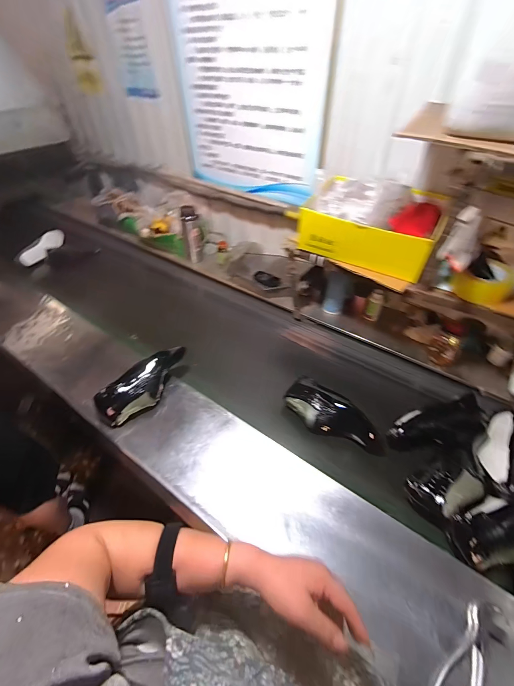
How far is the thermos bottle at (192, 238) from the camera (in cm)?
129.4
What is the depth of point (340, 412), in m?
0.730
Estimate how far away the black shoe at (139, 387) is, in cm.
79.0
